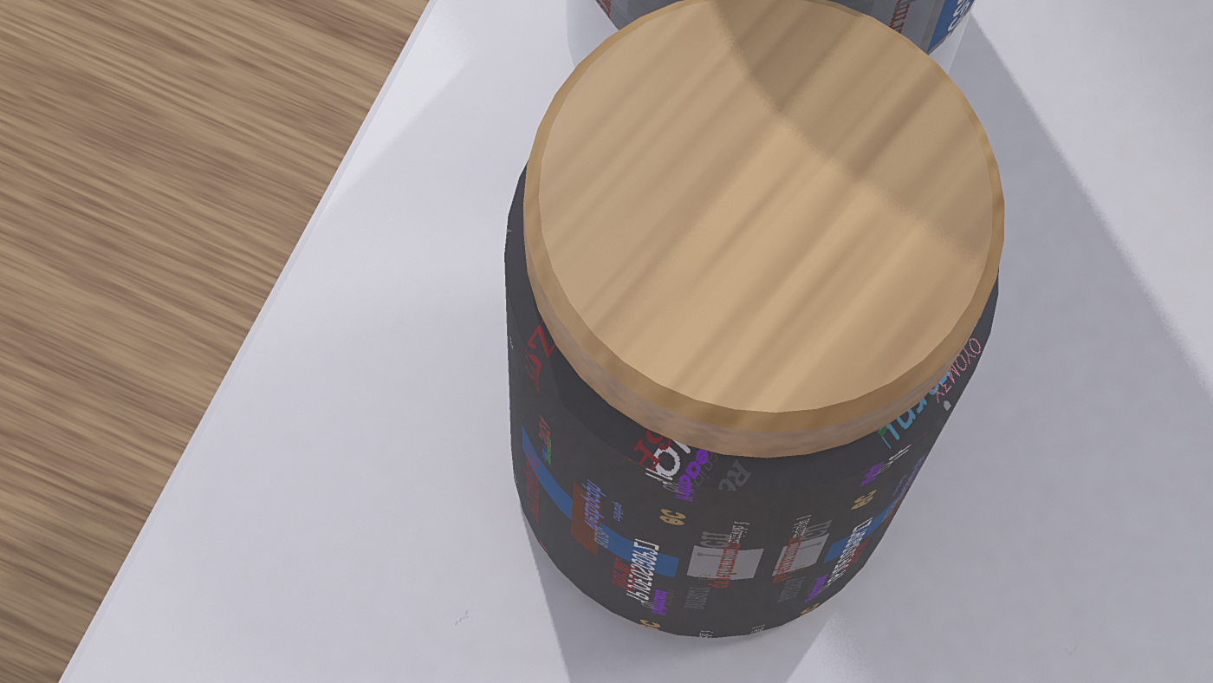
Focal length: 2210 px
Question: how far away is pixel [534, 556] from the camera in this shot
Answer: Estimated at 39.3 cm.

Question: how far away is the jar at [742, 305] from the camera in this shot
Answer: Estimated at 28.8 cm.

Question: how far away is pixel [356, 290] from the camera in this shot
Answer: Estimated at 40.9 cm.

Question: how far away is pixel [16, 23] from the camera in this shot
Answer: Estimated at 122.1 cm.

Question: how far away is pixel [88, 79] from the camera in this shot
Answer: Estimated at 121.0 cm.

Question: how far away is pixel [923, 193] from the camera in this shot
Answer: Estimated at 29.4 cm.

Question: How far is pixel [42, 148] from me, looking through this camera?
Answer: Approximately 119.5 cm.

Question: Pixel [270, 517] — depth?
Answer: Pixel [270, 517] sits about 39.4 cm away.

